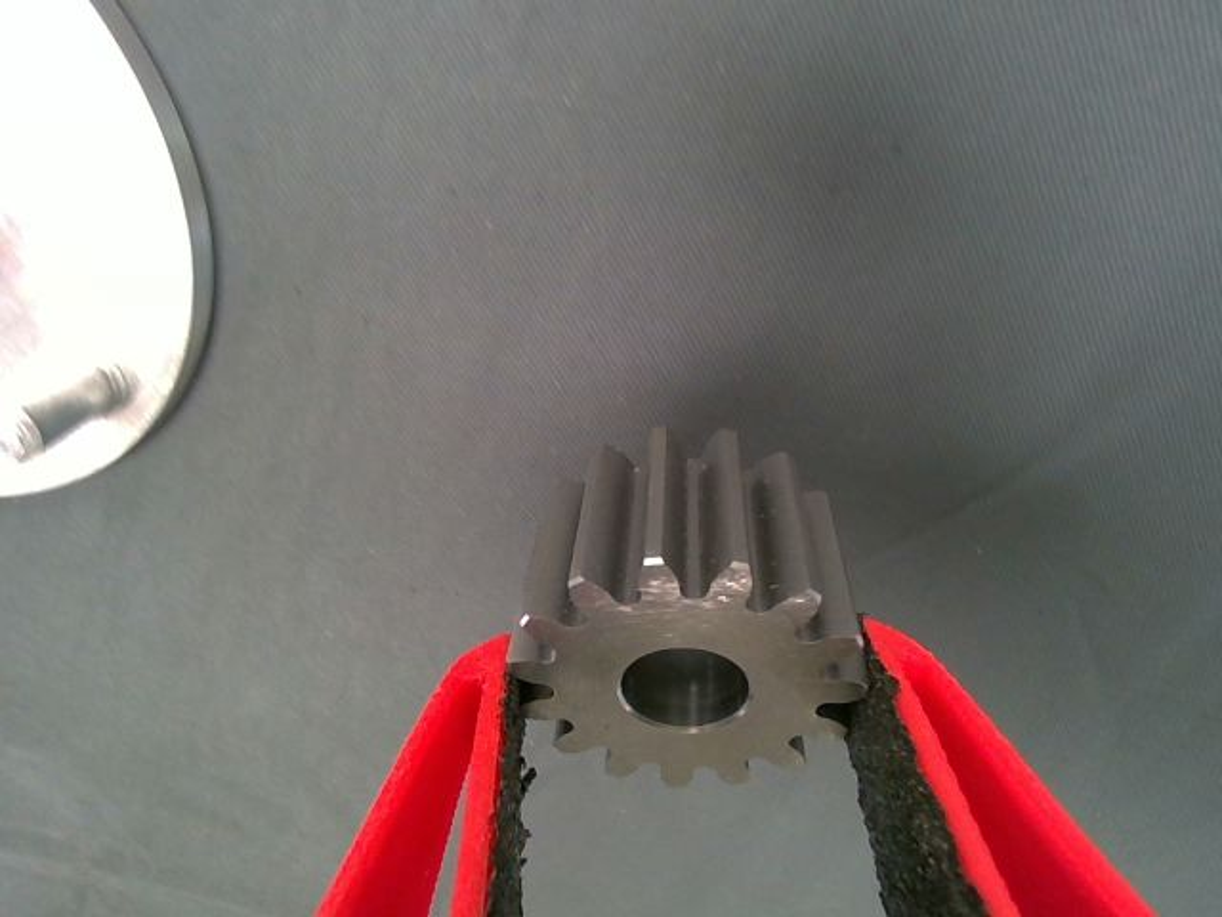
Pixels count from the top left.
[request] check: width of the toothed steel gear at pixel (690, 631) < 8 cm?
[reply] Yes
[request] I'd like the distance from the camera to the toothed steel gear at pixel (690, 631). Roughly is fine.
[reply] ~3 in
